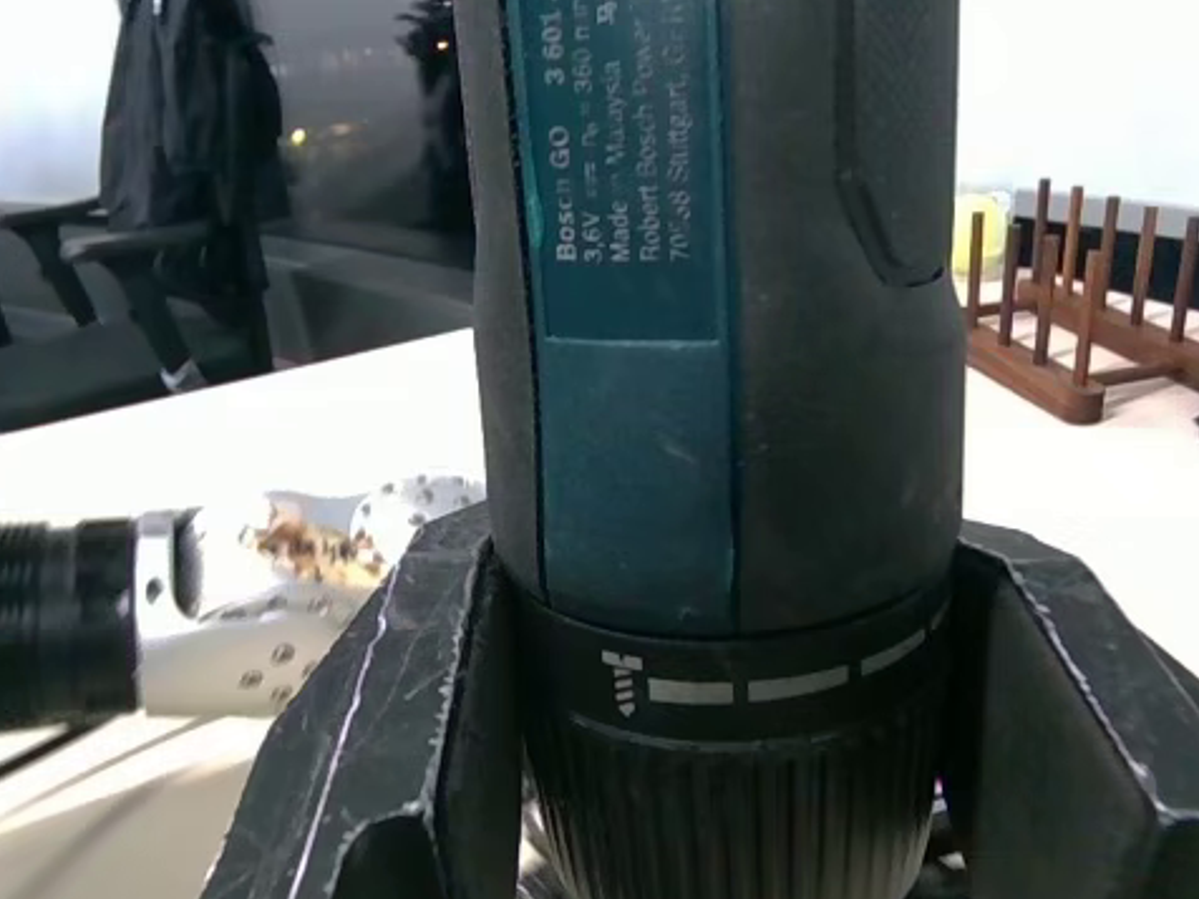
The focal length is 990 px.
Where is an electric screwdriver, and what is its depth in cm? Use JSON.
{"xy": [714, 89], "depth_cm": 6.0}
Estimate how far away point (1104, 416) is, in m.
0.577
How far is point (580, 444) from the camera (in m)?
0.068
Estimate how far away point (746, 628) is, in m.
0.068
